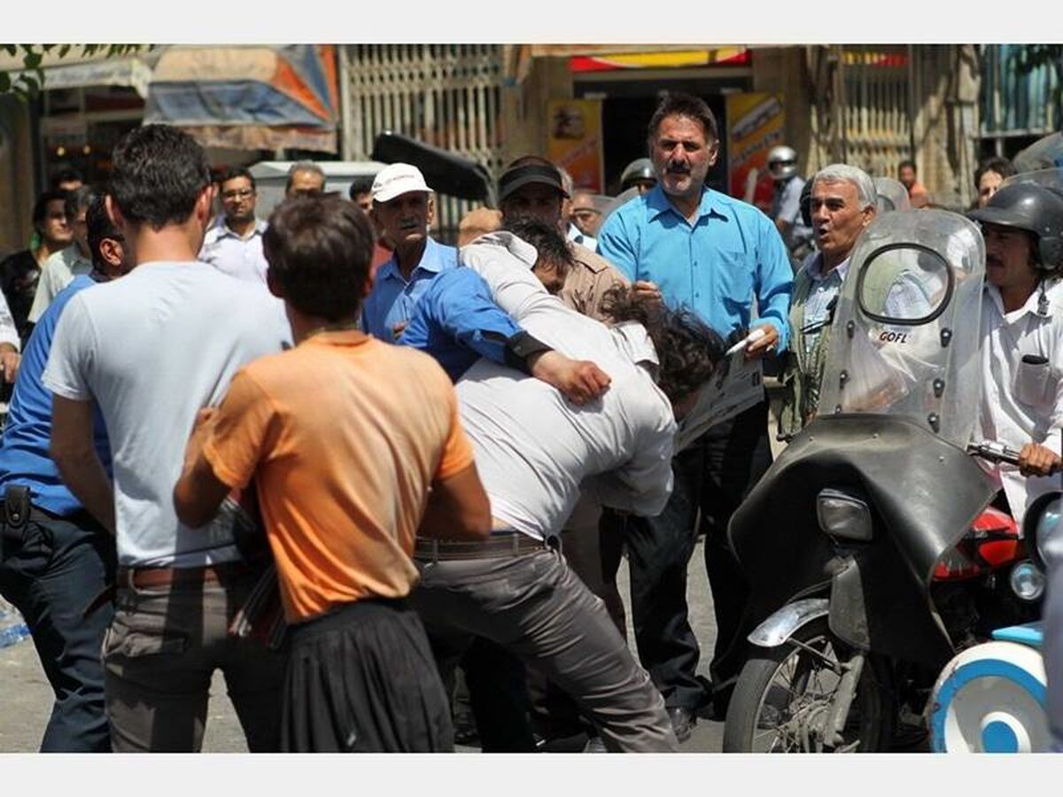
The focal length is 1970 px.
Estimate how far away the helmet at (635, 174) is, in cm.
1138.3
